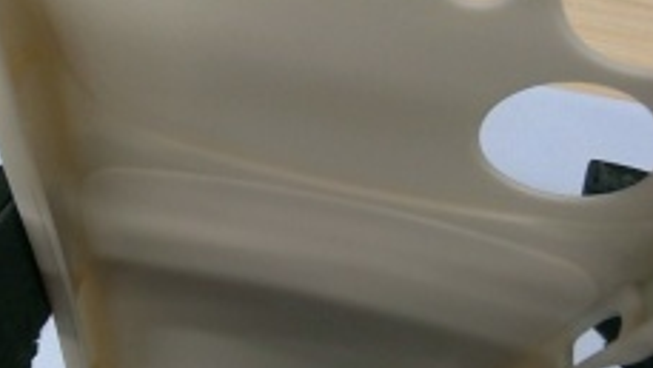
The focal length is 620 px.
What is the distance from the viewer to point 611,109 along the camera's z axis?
28.4 centimetres

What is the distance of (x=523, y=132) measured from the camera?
27.7 centimetres

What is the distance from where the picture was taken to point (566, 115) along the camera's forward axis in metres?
0.282

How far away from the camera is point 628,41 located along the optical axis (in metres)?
0.312

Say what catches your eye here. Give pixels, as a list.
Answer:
- case (263, 152)

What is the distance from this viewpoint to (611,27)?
31.4 cm

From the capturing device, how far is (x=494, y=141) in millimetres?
275

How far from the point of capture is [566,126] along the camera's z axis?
28.0 centimetres
